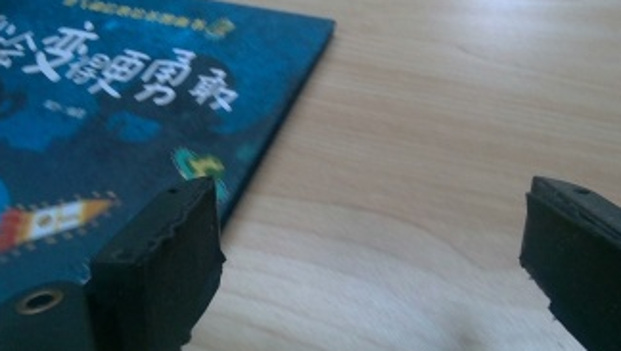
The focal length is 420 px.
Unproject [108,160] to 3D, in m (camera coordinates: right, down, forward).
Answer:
(-0.082, -0.006, 0.175)

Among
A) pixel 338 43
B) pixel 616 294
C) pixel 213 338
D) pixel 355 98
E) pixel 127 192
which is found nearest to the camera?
pixel 616 294

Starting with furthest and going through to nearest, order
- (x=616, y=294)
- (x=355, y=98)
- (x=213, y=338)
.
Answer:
(x=355, y=98) > (x=213, y=338) > (x=616, y=294)

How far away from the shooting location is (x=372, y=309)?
5.42 inches

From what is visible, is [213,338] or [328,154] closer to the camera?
[213,338]

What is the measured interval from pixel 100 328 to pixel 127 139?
12.8cm

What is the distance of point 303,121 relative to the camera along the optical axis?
185 mm

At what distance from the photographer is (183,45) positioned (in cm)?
21.1

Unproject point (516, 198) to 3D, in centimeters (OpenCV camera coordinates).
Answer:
(7.8, 0.9, 15.2)

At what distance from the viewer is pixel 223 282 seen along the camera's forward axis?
0.149 m

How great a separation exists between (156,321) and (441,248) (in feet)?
0.347

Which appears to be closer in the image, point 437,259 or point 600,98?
point 437,259

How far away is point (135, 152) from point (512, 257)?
0.151m

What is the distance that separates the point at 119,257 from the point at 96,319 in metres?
0.010

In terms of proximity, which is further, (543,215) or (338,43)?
(338,43)

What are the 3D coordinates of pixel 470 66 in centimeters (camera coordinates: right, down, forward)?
(7.5, -5.1, 19.1)

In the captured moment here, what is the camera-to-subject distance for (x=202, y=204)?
0.277ft

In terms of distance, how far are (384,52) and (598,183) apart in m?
0.110

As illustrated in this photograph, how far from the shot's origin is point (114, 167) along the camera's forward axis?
172mm

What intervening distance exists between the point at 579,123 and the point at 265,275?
0.463ft

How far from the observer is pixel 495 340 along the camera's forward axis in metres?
0.127

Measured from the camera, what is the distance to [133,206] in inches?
6.34

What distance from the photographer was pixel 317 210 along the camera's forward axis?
6.30 inches
